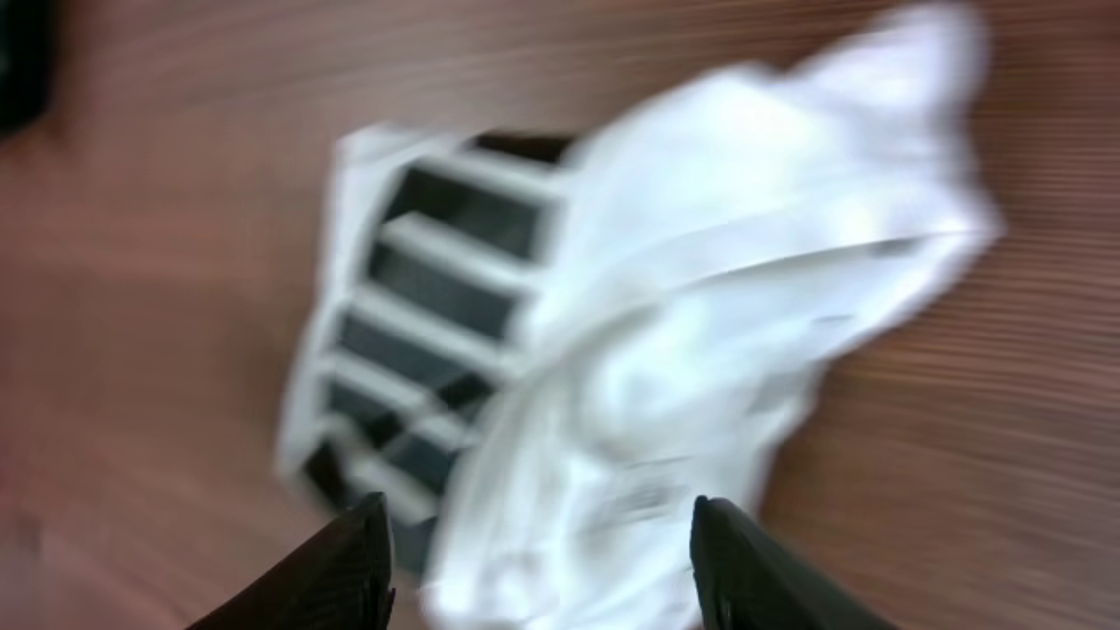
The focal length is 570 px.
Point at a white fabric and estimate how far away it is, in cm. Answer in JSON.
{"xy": [776, 217], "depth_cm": 16.7}
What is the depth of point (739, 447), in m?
0.191
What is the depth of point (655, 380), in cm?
18.7
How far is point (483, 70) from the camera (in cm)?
22.6
